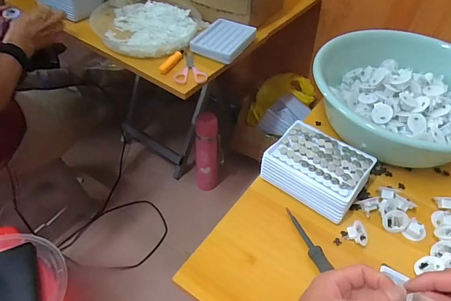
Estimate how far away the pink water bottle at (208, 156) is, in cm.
98.2
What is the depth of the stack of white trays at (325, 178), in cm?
48.5
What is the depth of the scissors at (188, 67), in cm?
68.8
